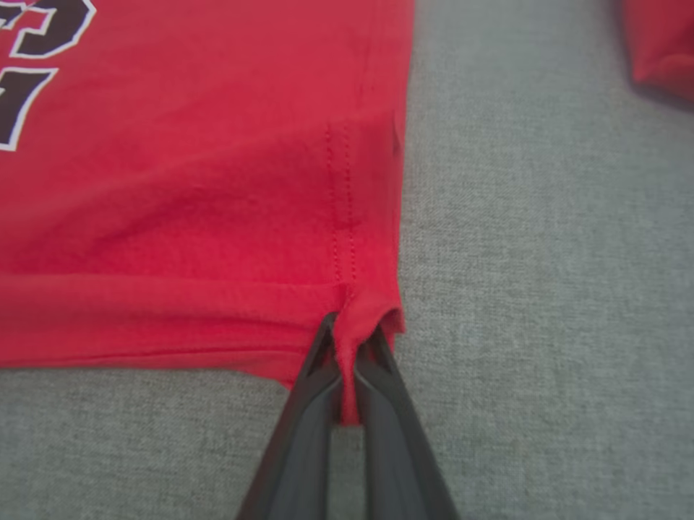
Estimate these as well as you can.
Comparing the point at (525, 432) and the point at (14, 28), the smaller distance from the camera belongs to the point at (525, 432).
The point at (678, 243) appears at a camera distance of 0.110 m.
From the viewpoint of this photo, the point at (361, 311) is 0.091 m away.
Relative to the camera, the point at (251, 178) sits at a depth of 0.110 m.
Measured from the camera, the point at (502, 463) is 0.089 m away.
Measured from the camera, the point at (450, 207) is 0.117 m away.
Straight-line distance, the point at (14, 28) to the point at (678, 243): 0.272 m.
